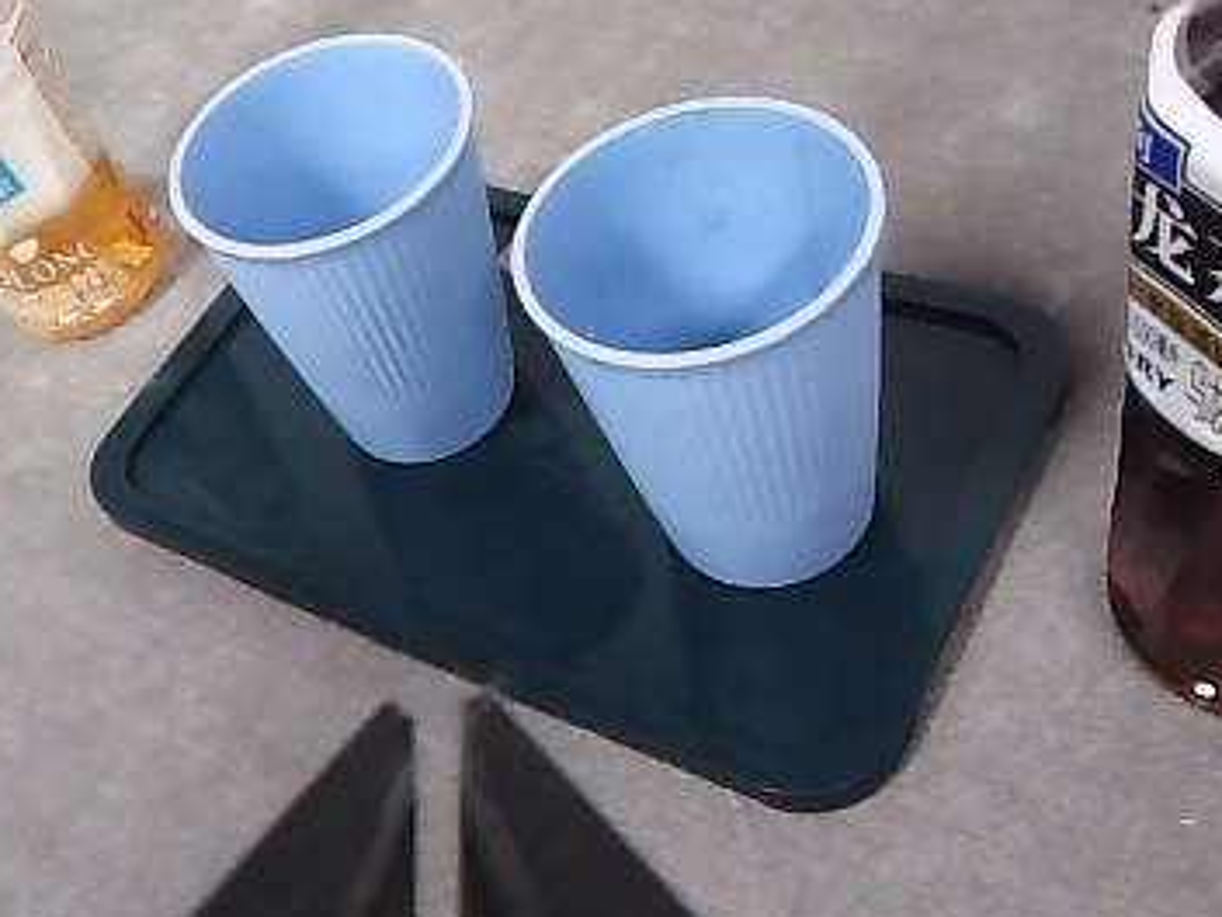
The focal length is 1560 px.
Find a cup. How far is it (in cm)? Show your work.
Pixel: (699, 251)
Edges: (688, 559), (701, 101)
Size in pixels = √((701 − 688)² + (559 − 101)²) = 458 px
Physical size ≈ 11.6 cm
Depth = focal length × physical size ÷ size in pixels = 1560 × 11.6 ÷ 458 = 39.5 cm
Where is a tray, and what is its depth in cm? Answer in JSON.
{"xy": [508, 564], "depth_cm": 43.6}
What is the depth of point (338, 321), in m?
0.411
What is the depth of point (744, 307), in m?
0.407
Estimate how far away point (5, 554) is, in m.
0.500
